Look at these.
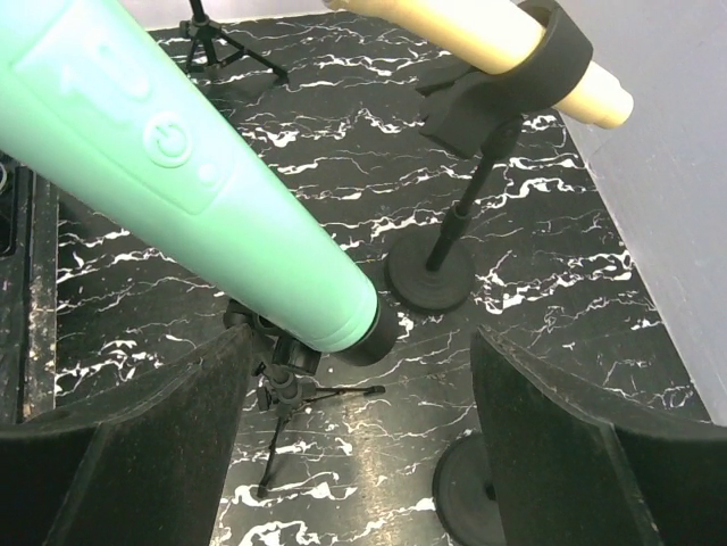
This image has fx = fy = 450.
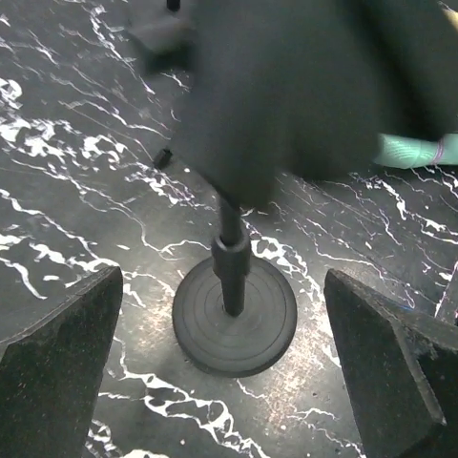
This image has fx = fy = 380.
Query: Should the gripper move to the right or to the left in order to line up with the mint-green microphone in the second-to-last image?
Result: left
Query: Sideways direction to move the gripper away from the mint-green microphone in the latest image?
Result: left
